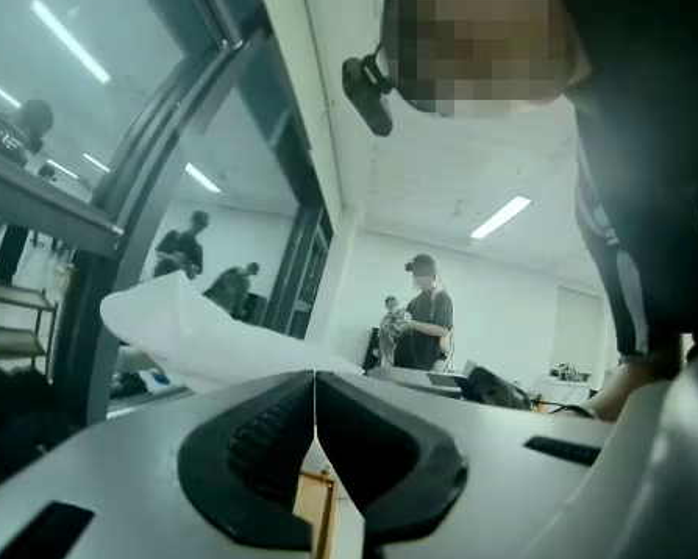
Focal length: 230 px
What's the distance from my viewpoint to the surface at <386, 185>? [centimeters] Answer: About 304.1 cm.
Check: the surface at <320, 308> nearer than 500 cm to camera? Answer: Yes
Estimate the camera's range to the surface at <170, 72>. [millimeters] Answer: It's 430 mm away.
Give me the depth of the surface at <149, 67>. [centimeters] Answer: Depth: 35.7 cm.
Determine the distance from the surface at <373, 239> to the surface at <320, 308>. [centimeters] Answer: Approximately 176.0 cm.
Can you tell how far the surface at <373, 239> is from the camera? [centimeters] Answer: Roughly 420.3 cm.
